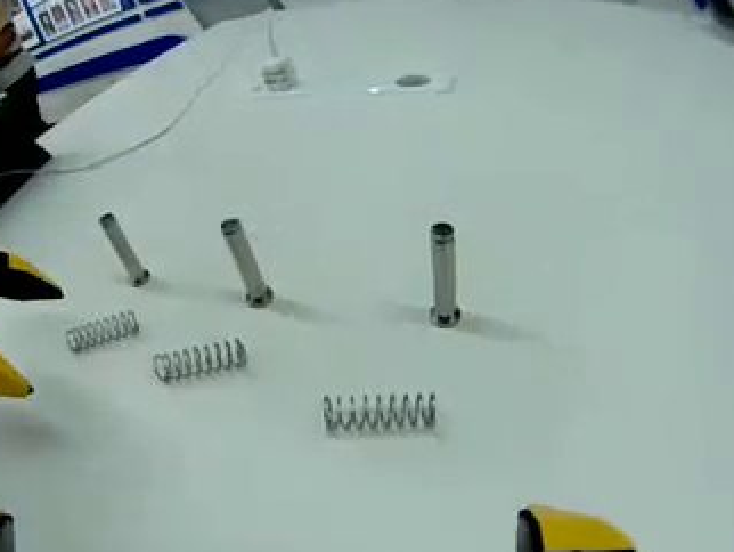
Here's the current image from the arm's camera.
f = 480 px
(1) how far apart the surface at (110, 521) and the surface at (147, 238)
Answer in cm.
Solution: 24.6 cm
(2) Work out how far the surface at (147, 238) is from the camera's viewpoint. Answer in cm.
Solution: 36.8 cm
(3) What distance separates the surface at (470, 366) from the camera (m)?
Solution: 0.232 m
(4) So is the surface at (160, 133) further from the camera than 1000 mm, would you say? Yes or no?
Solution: No
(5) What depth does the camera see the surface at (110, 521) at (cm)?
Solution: 18.4 cm
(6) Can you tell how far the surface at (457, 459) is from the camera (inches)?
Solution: 7.7 in
